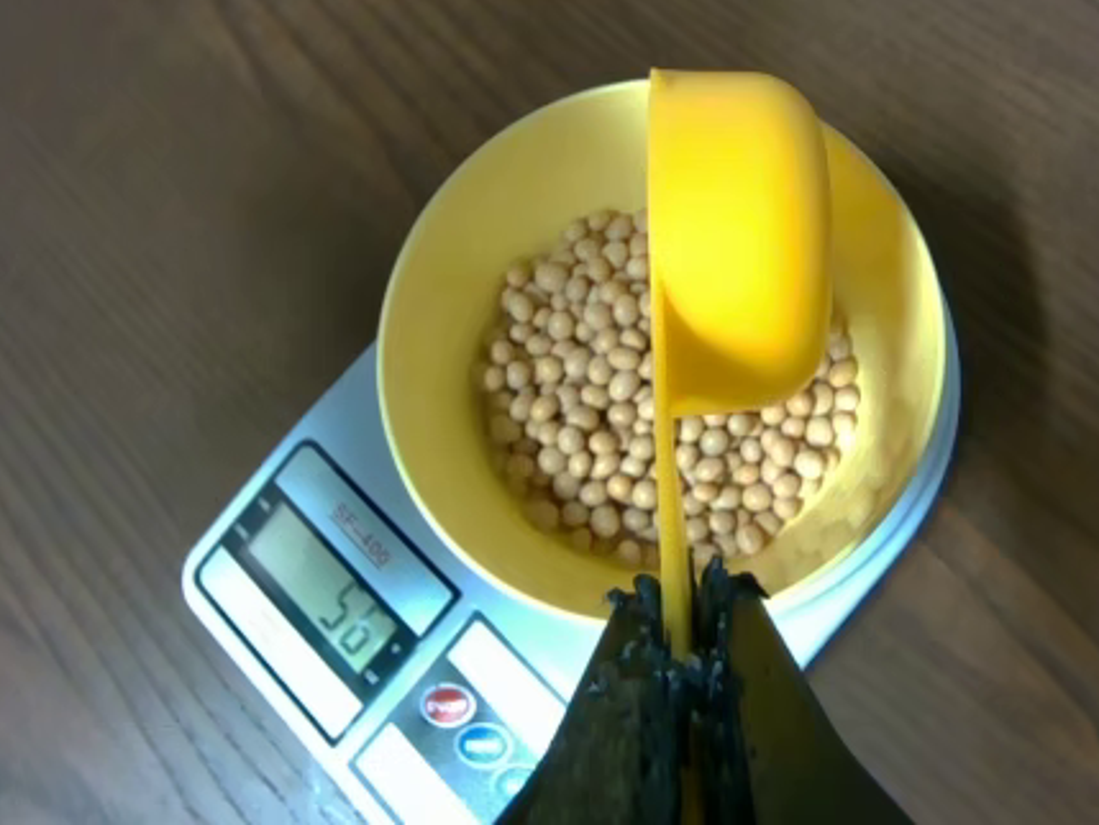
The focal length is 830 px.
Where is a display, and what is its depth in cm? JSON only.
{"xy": [303, 567], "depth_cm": 23.6}
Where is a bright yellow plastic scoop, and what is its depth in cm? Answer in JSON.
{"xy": [736, 147], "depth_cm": 12.5}
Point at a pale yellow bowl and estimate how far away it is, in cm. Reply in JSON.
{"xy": [554, 170], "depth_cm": 20.3}
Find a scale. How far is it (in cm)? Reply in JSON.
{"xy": [418, 669], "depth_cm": 22.4}
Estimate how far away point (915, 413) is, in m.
0.171
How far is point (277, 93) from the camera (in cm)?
30.4
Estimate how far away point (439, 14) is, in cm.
30.4
